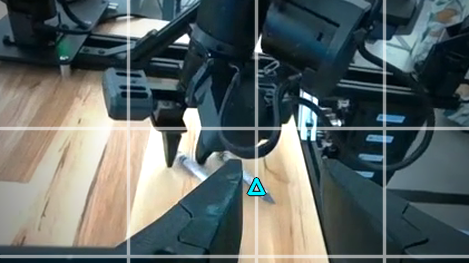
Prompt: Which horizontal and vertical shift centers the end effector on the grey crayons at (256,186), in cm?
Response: 0.7 cm to the left and 14.6 cm down

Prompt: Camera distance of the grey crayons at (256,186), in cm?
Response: 38.3 cm

